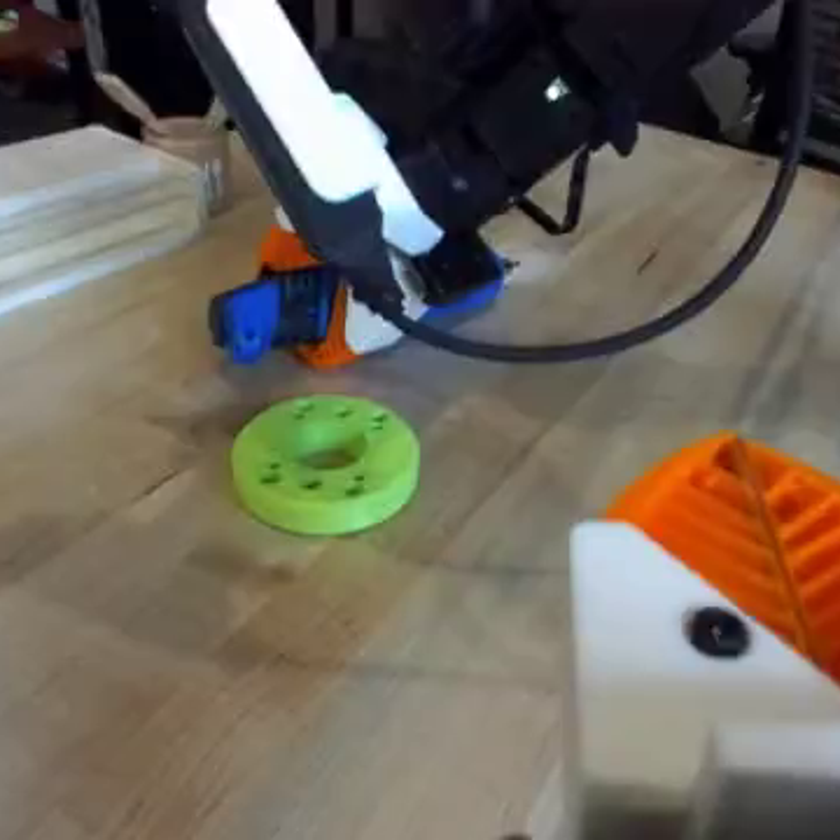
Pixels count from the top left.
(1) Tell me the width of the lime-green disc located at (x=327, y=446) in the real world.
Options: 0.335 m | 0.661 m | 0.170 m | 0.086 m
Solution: 0.086 m
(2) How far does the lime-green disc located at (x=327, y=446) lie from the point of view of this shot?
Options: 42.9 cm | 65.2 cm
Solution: 42.9 cm
